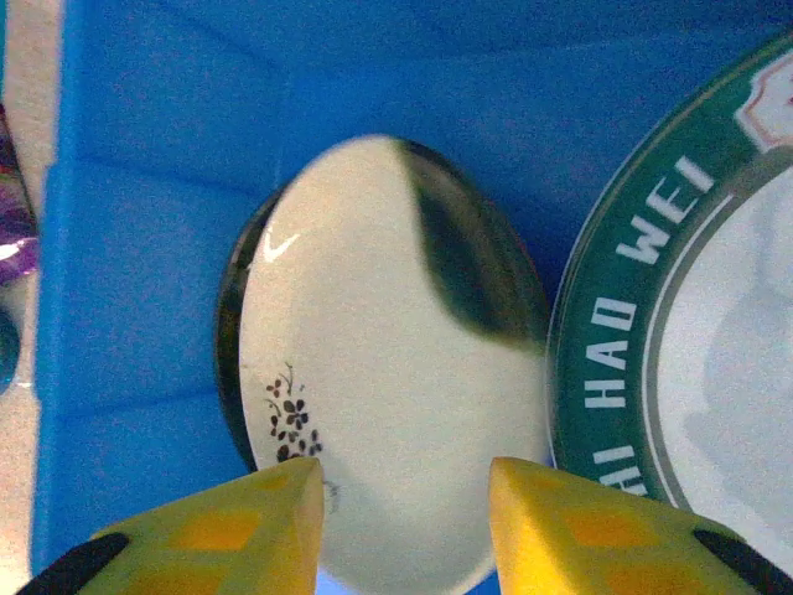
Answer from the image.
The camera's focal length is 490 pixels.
best vertical move in the frame to get closer to the bright blue rectangular plastic bin at 200,102: up
In the frame, the bright blue rectangular plastic bin at 200,102 relative to the green-rimmed plate at 670,350 is on the left.
The way the bright blue rectangular plastic bin at 200,102 must go, vertically in the frame, to land at the green-rimmed plate at 670,350 is down.
